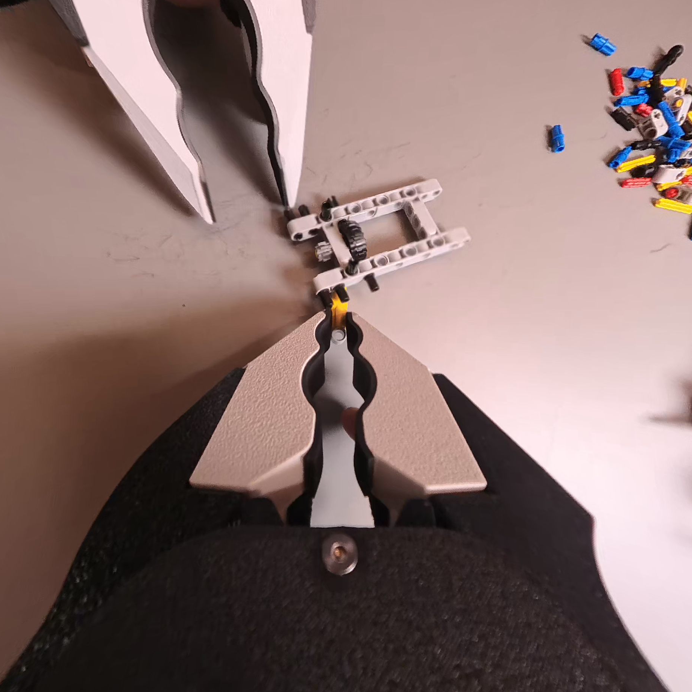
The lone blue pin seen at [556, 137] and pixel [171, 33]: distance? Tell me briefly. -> Around 22.4 cm.
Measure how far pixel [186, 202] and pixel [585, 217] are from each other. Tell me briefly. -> 22.7 cm
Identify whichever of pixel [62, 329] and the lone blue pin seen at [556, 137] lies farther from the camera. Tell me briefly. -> The lone blue pin seen at [556, 137], by depth.
